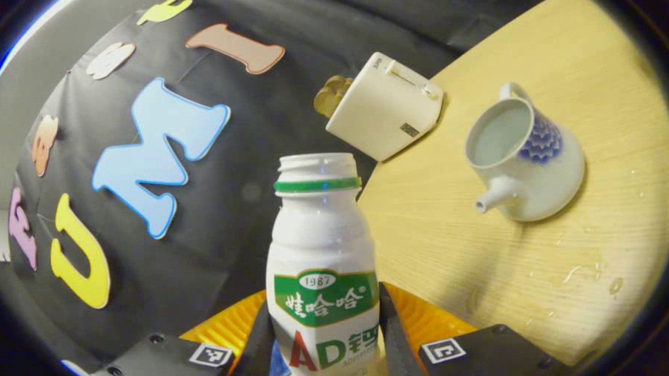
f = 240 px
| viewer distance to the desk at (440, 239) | 275mm. |
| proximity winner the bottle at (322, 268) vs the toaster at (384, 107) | The bottle. |
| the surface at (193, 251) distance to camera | 448mm. |
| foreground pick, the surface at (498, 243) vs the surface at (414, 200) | The surface at (498, 243). |
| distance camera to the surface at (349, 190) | 104mm. |
